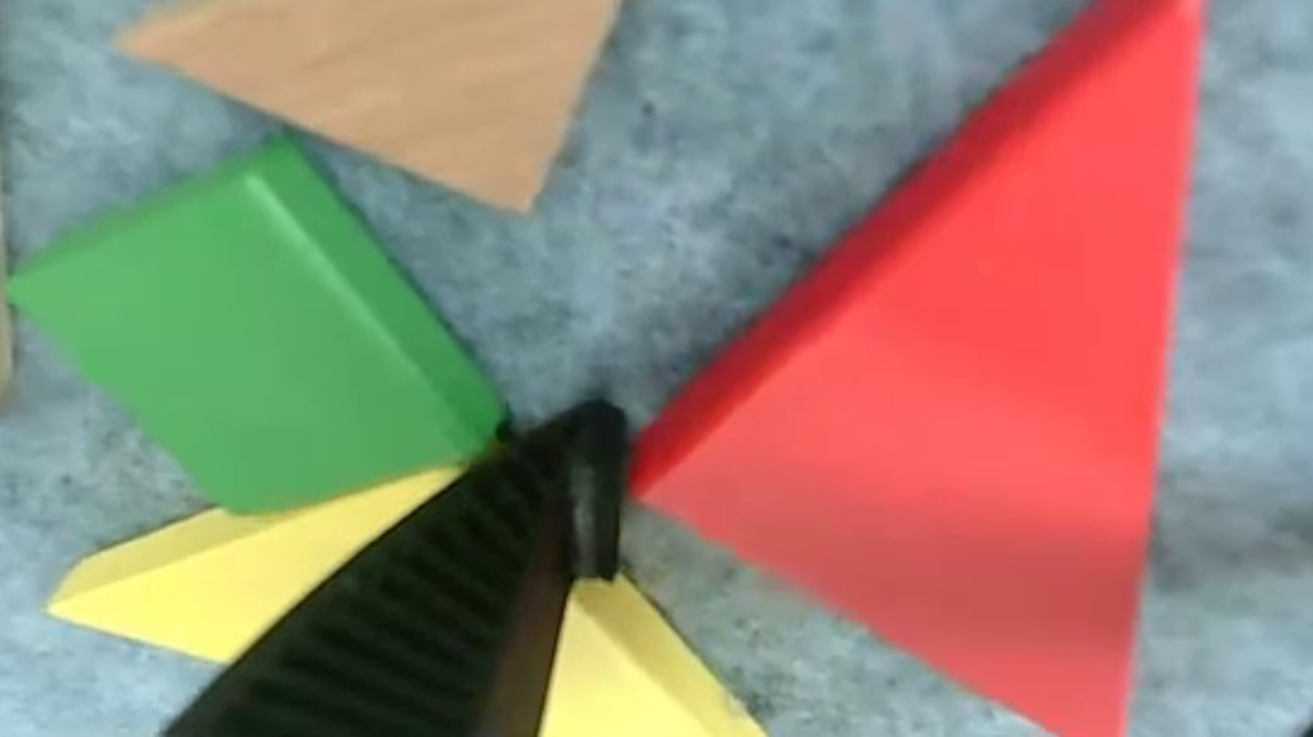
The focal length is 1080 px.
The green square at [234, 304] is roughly 3 centimeters across.
